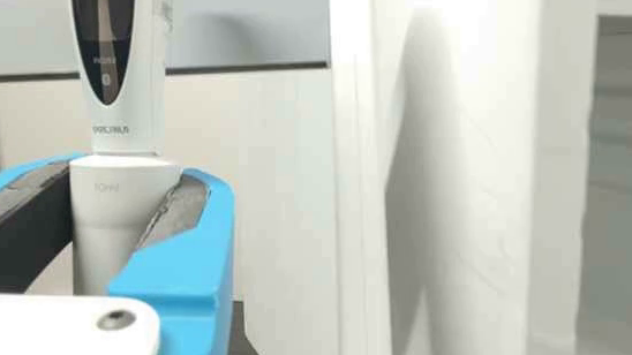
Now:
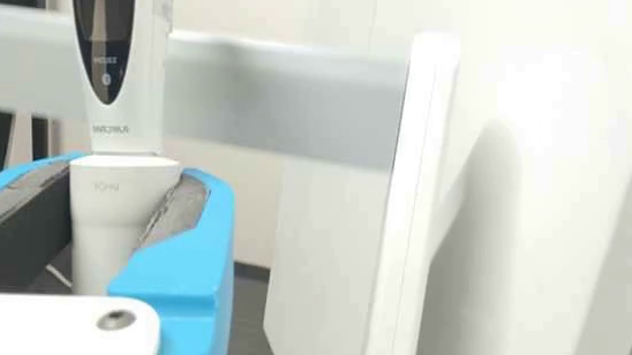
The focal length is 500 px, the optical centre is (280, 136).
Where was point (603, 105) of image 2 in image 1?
out of view
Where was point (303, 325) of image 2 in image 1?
[286, 308]
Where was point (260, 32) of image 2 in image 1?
hidden
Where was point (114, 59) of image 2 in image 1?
moved
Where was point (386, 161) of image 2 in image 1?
[324, 55]
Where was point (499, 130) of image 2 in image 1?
[425, 16]
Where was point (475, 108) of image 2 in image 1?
[400, 8]
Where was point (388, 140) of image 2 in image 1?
[321, 28]
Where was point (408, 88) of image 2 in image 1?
out of view
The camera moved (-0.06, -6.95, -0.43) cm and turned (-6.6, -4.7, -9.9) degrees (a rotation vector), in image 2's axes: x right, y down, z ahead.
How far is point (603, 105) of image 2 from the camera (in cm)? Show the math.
In image 1: out of view, so can't triangulate
Depth ≈ 18.8 cm
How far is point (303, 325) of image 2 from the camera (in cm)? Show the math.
In image 1: (286, 308)
Lens distortion: small
With the camera's turn undone = (286, 308) rotated by (6.6, 4.7, 9.9) degrees = (302, 248)
Disparity in y = 248 − 325 = -77 px
Pixels from centre = 248 − 136 = 112 px
Depth = (focal length × move down − pixels from centre × move ahead) / disparity = (500 × (-6.95) − 112 × (-0.43)) / (-77) = (-3475 − (-48.16)) / (-77) = -3426.84 / (-77) = 44.5 cm
